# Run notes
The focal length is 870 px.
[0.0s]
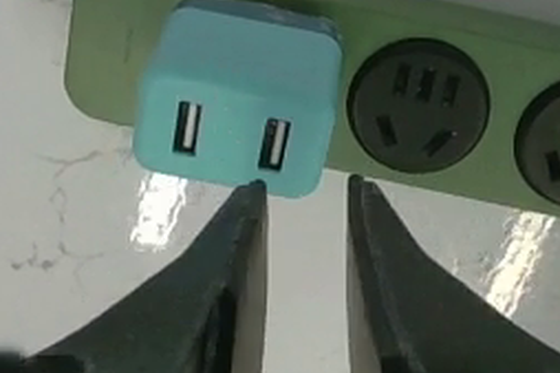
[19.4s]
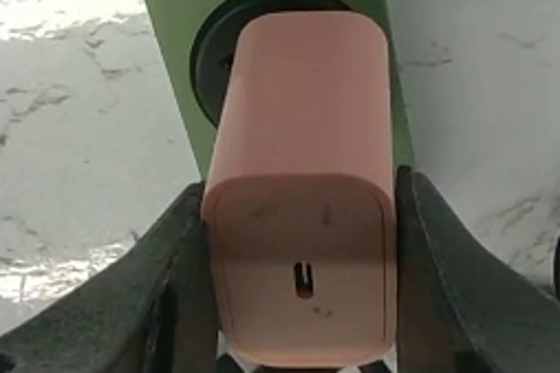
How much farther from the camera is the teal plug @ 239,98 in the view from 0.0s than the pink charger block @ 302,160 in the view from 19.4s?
5.2 cm

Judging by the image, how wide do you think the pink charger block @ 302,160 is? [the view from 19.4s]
2.6 cm

